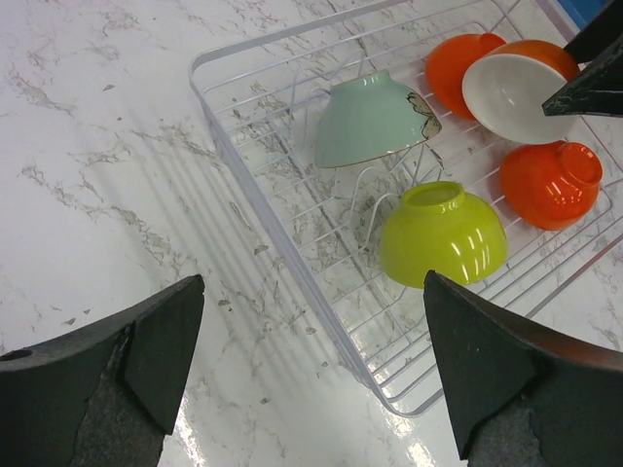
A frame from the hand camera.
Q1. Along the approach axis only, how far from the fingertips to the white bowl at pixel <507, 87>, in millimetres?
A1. Around 263 mm to go.

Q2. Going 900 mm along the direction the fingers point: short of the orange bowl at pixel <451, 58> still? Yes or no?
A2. no

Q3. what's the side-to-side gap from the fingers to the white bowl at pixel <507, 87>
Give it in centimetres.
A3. For the white bowl at pixel <507, 87>: 18.7 cm to the right.

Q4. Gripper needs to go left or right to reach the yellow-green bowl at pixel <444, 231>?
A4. The answer is right.

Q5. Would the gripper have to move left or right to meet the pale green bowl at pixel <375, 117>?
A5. Right, that's it.

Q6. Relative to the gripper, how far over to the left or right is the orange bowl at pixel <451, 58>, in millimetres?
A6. For the orange bowl at pixel <451, 58>: 158 mm to the right.

